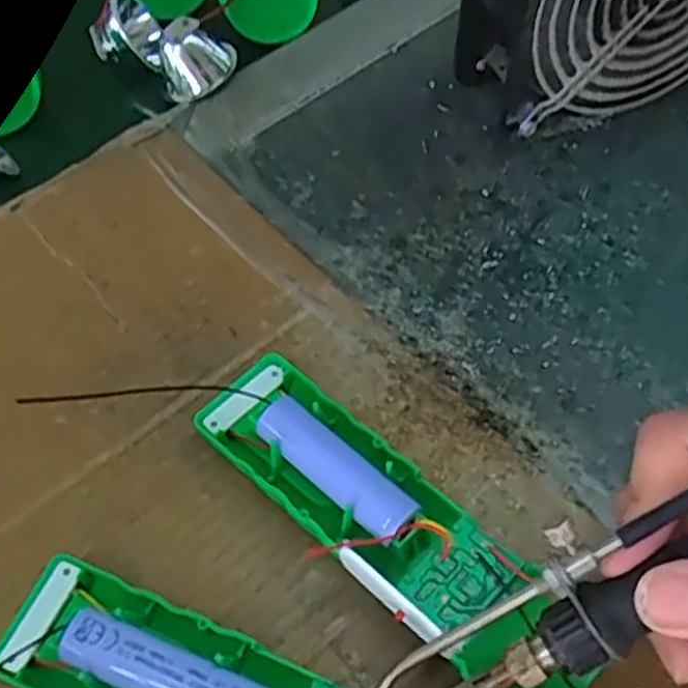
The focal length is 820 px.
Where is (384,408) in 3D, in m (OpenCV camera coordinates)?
(0.016, 0.025, 0.319)

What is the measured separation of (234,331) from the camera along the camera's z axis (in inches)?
13.17

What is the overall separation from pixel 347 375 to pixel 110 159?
0.491ft

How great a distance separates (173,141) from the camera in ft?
1.24

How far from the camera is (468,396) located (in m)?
0.33

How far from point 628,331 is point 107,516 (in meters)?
0.22

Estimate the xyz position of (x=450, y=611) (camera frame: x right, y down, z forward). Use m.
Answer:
(0.034, 0.085, 0.255)

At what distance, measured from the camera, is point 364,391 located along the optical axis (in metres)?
0.32

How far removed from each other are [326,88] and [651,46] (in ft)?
0.49

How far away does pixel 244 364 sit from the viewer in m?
0.33

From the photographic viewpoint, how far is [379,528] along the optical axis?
0.27 m

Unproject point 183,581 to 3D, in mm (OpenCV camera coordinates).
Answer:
(-55, 83, 284)

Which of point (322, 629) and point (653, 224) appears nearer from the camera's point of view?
point (322, 629)

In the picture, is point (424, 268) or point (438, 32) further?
point (438, 32)

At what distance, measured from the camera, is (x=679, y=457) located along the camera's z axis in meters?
0.22

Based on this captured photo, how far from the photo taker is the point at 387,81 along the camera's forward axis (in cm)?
40.8

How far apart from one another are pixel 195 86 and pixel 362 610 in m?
0.26

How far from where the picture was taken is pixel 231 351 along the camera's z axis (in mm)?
330

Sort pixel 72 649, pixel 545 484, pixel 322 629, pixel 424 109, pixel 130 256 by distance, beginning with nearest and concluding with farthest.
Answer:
pixel 72 649 → pixel 322 629 → pixel 545 484 → pixel 130 256 → pixel 424 109

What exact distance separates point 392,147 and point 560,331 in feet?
0.39

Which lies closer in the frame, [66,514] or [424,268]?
[66,514]

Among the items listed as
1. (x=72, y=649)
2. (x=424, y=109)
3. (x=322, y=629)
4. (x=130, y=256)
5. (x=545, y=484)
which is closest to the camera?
(x=72, y=649)

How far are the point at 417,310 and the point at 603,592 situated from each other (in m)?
0.16
